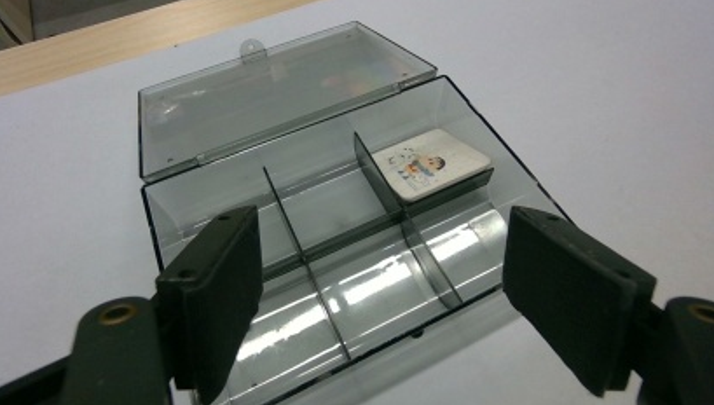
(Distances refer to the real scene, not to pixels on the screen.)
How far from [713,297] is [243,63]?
33.9 centimetres

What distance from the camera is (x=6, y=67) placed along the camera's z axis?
332mm

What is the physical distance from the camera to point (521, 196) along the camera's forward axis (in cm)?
20.5

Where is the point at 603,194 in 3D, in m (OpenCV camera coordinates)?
(0.156, -0.005, 0.240)

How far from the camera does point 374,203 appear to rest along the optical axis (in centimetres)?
23.5

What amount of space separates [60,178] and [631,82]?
1.376ft

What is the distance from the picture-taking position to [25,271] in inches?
8.42

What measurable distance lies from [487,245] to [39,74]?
0.40 meters

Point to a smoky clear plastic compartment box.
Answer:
(332, 248)

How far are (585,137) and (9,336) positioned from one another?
369mm

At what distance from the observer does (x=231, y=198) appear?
0.23 meters

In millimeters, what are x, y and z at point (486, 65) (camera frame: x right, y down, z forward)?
(103, -109, 302)

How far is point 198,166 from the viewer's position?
199 millimetres

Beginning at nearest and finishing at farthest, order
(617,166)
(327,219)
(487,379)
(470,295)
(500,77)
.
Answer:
(487,379) → (470,295) → (327,219) → (617,166) → (500,77)

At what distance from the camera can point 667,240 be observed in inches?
8.86

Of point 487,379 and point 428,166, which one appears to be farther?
point 428,166

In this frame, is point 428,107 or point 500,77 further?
point 500,77

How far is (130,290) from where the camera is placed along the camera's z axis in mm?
209
